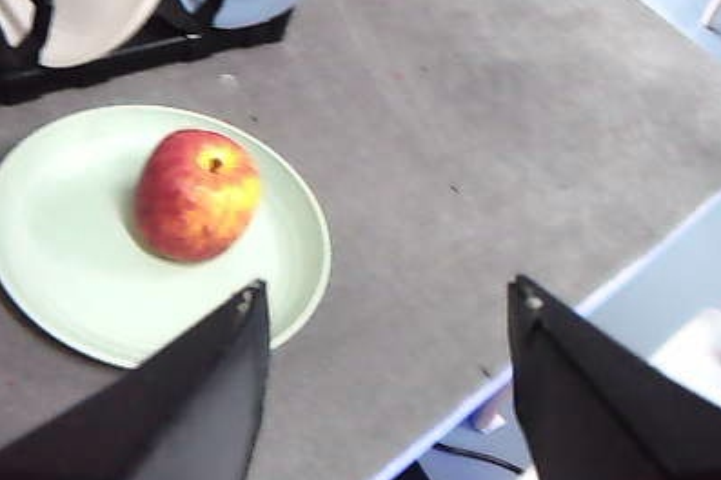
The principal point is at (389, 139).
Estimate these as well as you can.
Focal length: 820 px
1. In m, what are the coordinates of the apple in a camera-aligned frame (x forward, y right, z down) whose origin is the gripper's fingertip point?
(0.339, -0.108, -0.001)
